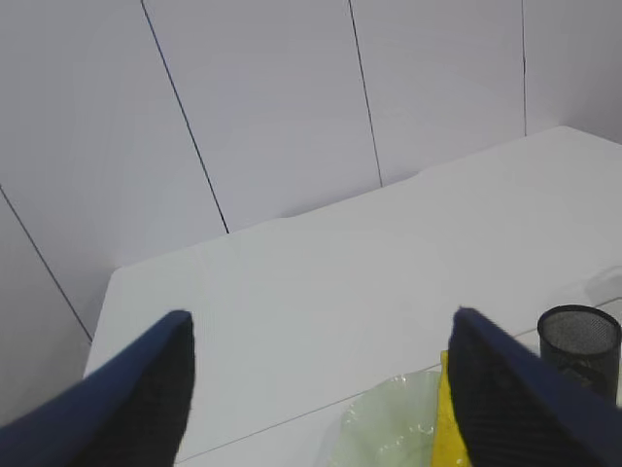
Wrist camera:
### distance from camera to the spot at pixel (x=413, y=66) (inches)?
42.8 inches

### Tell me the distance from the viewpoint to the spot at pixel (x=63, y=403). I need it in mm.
78 millimeters

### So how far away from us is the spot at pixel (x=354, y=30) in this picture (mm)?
1019 millimeters

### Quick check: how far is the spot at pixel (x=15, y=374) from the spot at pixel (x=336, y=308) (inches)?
34.2 inches

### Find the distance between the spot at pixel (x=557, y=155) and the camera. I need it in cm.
113.3 centimeters

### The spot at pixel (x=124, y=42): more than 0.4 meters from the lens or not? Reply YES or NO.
YES

